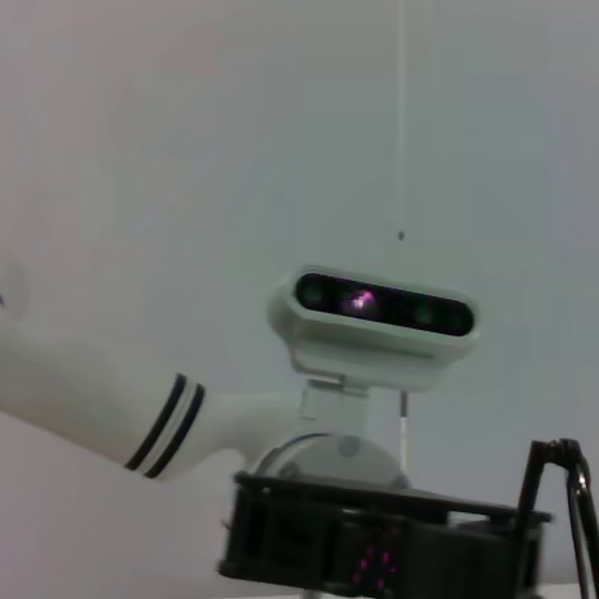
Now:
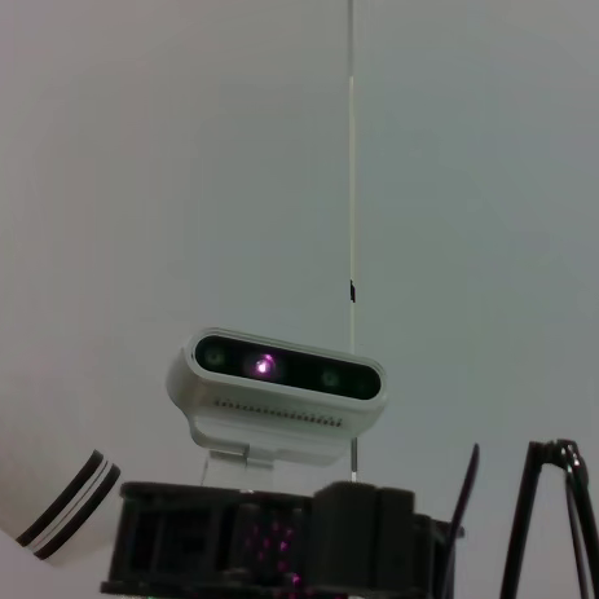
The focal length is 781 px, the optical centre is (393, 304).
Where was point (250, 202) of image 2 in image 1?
[300, 150]
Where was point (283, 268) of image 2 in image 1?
[334, 216]
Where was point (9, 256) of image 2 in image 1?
[68, 208]
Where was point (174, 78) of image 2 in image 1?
[221, 24]
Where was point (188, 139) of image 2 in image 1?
[237, 87]
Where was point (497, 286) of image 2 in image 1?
[548, 232]
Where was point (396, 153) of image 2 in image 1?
[446, 97]
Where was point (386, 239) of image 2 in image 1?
[435, 186]
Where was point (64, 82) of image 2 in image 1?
[113, 31]
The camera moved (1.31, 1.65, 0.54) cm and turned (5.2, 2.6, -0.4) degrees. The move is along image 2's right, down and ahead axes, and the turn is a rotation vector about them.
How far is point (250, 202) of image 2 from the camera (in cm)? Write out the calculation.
Match in image 1: (300, 150)
Lens distortion: small
Without the rotation = (300, 150) rotated by (-5.2, -2.6, 0.4) degrees = (266, 221)
Parallax in y = 221 - 202 = 19 px
Pixels from centre = 221 - 304 = -83 px
Depth = (focal length * move down - pixels from centre * move ahead) / parallax = (781 * 1.65 - (-83) * 0.54) / 19 = (1288.65 - (-44.82)) / 19 = 1333.47 / 19 = 70.2 cm
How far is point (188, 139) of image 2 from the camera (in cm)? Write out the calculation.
Match in image 1: (237, 87)
Lens distortion: small
Without the rotation = (237, 87) rotated by (-5.2, -2.6, 0.4) degrees = (205, 159)
Parallax in y = 159 - 139 = 20 px
Pixels from centre = 159 - 304 = -145 px
Depth = (focal length * move down - pixels from centre * move ahead) / parallax = (781 * 1.65 - (-145) * 0.54) / 20 = (1288.65 - (-78.3)) / 20 = 1366.95 / 20 = 68.3 cm
